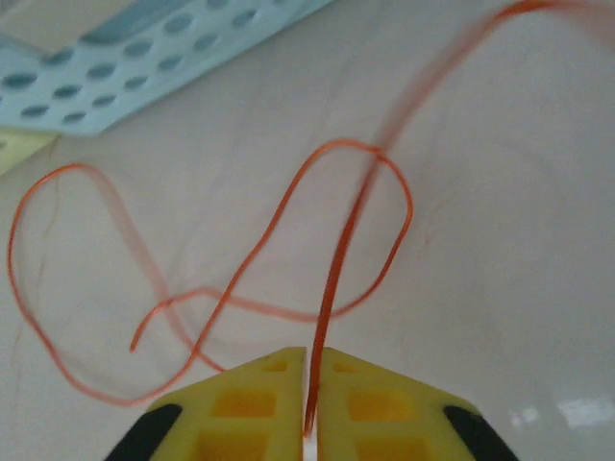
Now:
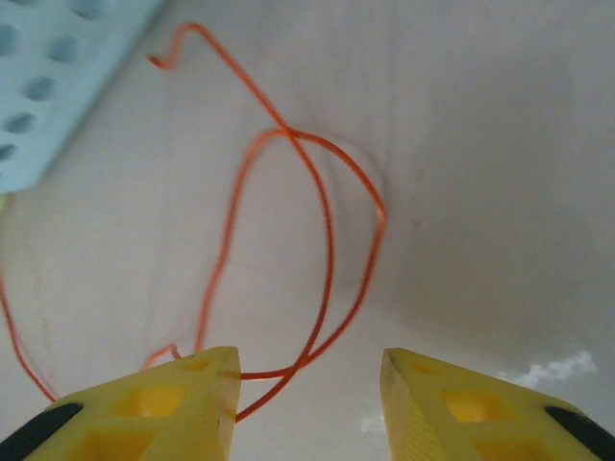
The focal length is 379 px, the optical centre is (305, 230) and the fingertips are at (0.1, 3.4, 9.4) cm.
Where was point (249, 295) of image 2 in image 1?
[276, 272]
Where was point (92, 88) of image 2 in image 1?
[197, 73]
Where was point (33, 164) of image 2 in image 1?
[112, 116]
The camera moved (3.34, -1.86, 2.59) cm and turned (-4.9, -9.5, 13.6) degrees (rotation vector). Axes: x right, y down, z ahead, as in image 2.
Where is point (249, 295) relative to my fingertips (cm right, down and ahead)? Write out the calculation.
Match in image 1: (276, 272)
Lens distortion: small
Corrected for the turn = (276, 272) rotated by (4.9, 9.5, -13.6) degrees = (345, 238)
Parallax in x = 345 - 249 = 96 px
Pixels from centre = 345 - 305 = 40 px
Depth = (focal length · move right - pixels from centre · move ahead) / parallax = (379 · 3.34 - 40 · 2.59) / 96 = (1265.86 - 103.6) / 96 = 1162.26 / 96 = 12.1 cm
Right of the camera = (x - centre x) · depth / focal length = (249 - 305) · 12.1 / 379 = -1.8 cm
Down from the camera = (y - centre y) · depth / focal length = (295 - 230) · 12.1 / 379 = 2.1 cm
From the fingertips = (right, down, depth) - fingertips = (-1.8, 2.1, 12.1) - (0.1, 3.4, 9.4) = (-1.9, -1.3, 2.7) cm
Between the fingers? no
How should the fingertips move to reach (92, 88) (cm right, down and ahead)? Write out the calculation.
Match in image 1: (197, 73)
Lens distortion: small
Corrected for the turn = (197, 73) rotated by (4.9, 9.5, -13.6) degrees = (222, 64)
Parallax in x = 222 - 92 = 130 px
Pixels from centre = 222 - 305 = -83 px
Depth = (focal length · move right - pixels from centre · move ahead) / parallax = (379 · 3.34 - (-83) · 2.59) / 130 = (1265.86 - (-214.97)) / 130 = 1480.83 / 130 = 11.4 cm
Right of the camera = (x - centre x) · depth / focal length = (92 - 305) · 11.4 / 379 = -6.4 cm
Down from the camera = (y - centre y) · depth / focal length = (88 - 230) · 11.4 / 379 = -4.3 cm
From the fingertips = (right, down, depth) - fingertips = (-6.4, -4.3, 11.4) - (0.1, 3.4, 9.4) = (-6.5, -7.7, 2.0) cm
Between the fingers? no
